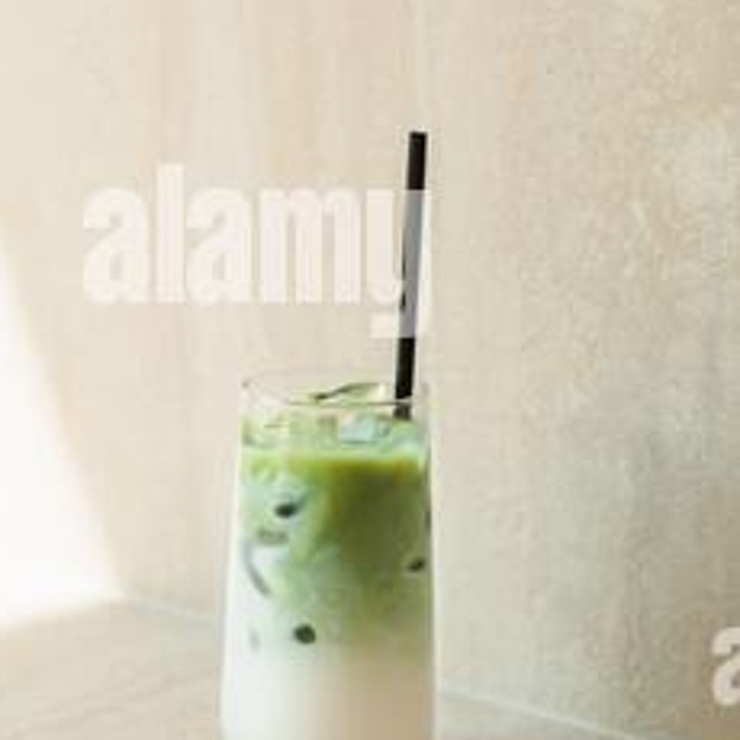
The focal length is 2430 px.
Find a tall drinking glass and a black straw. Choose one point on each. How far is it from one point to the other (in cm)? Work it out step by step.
Tall drinking glass: pixel (329, 590), depth: about 78.5 cm
Black straw: pixel (410, 271), depth: about 85.7 cm
Gap across the image: about 10.8 cm
Depth gap = 85.7 - 78.5 = 7.2 cm
Total distance = sqrt(gap across the image^2 + depth gap^2) = sqrt(10.8^2 + 7.2^2) = 13.0 cm
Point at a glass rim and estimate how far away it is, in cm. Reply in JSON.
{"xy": [323, 384], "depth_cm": 87.0}
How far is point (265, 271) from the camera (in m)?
0.959
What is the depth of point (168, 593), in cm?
101.5
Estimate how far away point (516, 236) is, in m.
0.870
